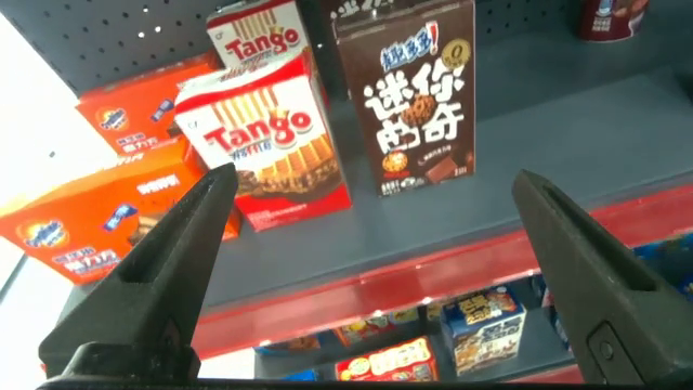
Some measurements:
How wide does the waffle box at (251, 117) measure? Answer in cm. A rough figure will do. roughly 10 centimeters
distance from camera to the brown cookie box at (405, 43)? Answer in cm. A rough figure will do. roughly 24 centimeters
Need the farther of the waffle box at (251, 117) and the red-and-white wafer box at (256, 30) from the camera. the red-and-white wafer box
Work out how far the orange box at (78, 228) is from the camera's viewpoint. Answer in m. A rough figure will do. roughly 0.30 meters
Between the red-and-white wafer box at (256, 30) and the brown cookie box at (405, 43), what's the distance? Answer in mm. roughly 202 millimeters
